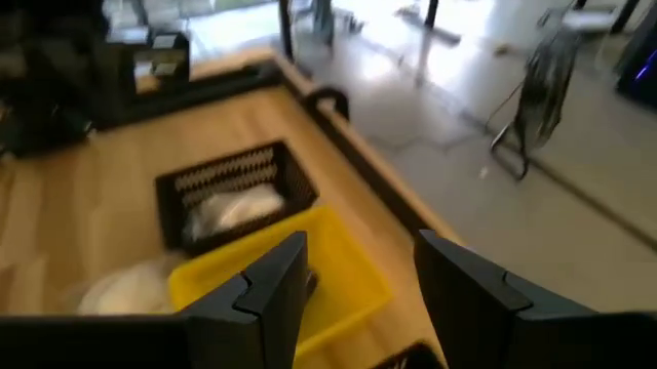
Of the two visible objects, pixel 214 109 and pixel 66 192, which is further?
pixel 214 109

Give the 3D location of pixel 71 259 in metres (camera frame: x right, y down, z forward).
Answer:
(-0.284, 0.082, 0.353)

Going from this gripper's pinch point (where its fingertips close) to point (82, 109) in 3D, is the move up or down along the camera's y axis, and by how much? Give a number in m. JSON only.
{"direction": "up", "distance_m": 0.077}

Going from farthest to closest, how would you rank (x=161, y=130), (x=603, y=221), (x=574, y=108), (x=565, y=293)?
(x=574, y=108) > (x=603, y=221) > (x=565, y=293) > (x=161, y=130)

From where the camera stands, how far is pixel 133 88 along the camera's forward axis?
0.302 m

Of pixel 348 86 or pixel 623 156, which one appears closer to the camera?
pixel 623 156

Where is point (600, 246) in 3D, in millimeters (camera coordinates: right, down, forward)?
(1073, 254, 1333)

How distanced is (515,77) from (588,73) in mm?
542

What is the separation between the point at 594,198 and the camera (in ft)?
4.980

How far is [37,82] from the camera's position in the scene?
26.1 cm

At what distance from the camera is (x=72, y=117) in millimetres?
482

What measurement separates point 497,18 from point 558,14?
0.505 m

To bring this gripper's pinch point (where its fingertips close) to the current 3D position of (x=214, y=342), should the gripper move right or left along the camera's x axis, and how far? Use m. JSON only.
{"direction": "left", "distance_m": 0.026}

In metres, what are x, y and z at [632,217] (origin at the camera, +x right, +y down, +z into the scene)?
(1.295, 0.148, 1.432)

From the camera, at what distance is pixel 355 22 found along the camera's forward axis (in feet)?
10.236

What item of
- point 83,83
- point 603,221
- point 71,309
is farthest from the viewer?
point 603,221

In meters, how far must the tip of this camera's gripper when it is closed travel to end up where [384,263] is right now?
0.246

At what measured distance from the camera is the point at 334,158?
1.523 feet

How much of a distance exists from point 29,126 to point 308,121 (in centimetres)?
39.3

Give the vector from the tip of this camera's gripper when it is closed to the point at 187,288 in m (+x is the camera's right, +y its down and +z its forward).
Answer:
(-0.136, 0.070, 0.171)

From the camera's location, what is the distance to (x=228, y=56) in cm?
68.8

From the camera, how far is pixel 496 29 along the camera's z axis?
9.683ft

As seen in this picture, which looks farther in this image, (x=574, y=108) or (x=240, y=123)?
(x=574, y=108)

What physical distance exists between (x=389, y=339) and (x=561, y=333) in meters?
0.268

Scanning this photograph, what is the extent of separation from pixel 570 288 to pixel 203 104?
1363 millimetres

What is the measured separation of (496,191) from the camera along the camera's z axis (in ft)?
5.122

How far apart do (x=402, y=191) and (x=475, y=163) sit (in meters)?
1.464
